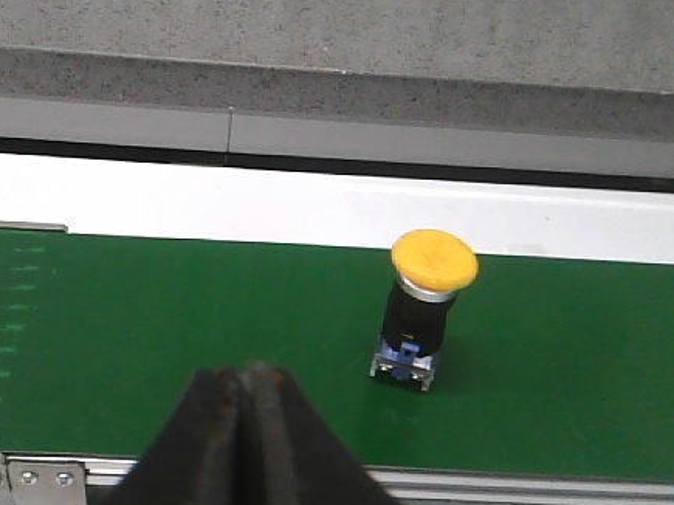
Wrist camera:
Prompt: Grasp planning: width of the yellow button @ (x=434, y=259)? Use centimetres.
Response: 3.7 centimetres

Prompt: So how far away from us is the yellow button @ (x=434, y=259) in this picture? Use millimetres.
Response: 342 millimetres

